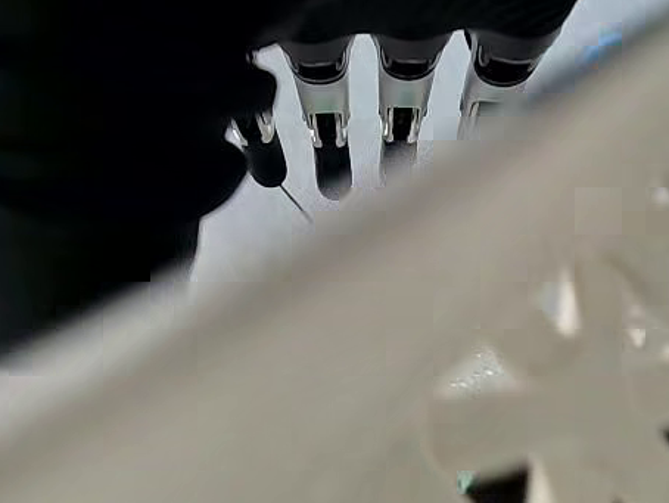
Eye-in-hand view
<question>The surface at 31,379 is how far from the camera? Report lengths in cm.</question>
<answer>I'd estimate 15.9 centimeters.</answer>
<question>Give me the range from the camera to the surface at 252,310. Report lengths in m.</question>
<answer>It's 0.177 meters away.</answer>
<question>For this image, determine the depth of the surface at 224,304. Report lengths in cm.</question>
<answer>Depth: 17.7 centimeters.</answer>
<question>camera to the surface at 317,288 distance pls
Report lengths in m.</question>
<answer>0.182 meters, roughly.</answer>
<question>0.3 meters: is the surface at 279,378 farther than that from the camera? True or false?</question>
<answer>false</answer>
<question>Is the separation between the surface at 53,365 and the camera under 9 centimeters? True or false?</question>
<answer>false</answer>
